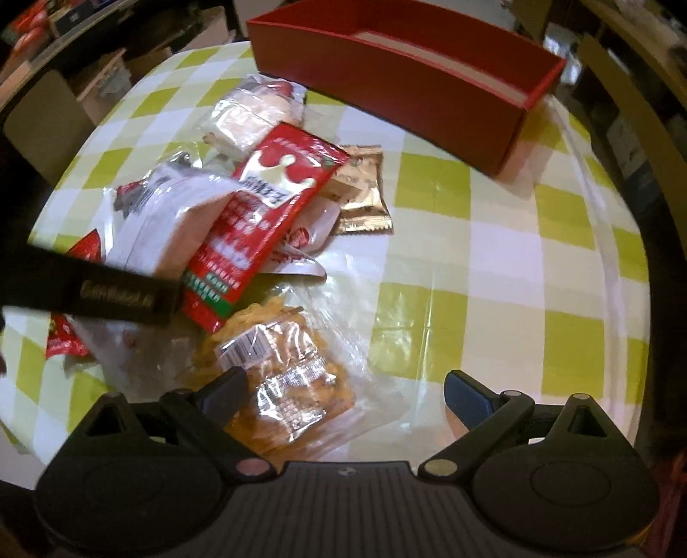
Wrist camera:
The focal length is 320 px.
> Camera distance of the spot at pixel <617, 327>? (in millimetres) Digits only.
186
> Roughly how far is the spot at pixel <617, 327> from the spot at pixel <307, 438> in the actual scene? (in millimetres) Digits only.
244
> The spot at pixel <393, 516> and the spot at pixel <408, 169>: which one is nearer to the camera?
spot at pixel <393, 516>
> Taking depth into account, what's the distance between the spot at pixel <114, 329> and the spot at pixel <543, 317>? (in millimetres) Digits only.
262
